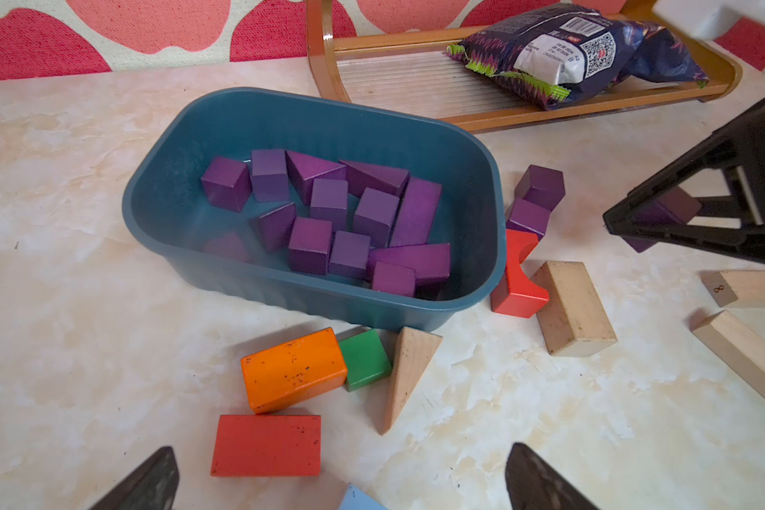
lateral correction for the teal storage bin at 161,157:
Left.
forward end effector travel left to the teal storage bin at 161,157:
7.1 inches.
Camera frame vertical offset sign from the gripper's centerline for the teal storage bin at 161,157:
Up.
